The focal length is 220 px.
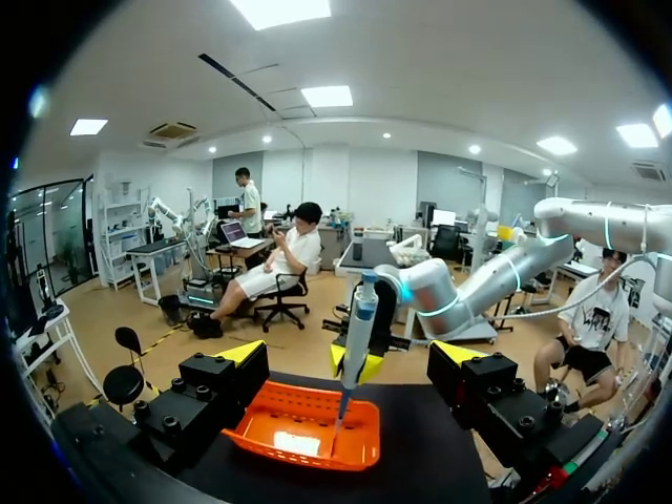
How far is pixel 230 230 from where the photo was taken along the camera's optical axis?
2.21 meters

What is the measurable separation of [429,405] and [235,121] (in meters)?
4.08

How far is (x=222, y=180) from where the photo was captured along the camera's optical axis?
16.523ft

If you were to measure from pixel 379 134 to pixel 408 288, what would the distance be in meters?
4.04

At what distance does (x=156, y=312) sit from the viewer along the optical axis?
1.97m

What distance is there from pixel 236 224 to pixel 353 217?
2.61 meters

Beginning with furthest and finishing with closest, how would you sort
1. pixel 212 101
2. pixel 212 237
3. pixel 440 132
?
pixel 212 237
pixel 440 132
pixel 212 101

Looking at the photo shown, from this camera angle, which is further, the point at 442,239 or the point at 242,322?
the point at 442,239

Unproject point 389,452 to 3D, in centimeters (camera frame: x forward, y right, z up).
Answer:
(31.7, 8.5, -37.6)

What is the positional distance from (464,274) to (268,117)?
4489 millimetres

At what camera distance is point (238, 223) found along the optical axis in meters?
2.40

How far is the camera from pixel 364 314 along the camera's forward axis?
0.21 metres

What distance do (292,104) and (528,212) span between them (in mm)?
6079

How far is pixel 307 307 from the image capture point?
2.57 metres

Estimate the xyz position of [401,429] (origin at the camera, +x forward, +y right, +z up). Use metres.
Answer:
(0.372, 0.120, -0.362)

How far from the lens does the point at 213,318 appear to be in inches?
69.51

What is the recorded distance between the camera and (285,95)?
2.15 m

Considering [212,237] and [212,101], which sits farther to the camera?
[212,237]

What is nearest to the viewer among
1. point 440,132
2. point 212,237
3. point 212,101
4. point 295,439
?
point 295,439

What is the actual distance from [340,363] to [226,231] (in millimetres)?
2337

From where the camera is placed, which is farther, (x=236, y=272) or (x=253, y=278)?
(x=236, y=272)

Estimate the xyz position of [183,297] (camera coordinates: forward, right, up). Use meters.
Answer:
(2.173, -1.991, -0.428)

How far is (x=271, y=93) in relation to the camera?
206.8 centimetres
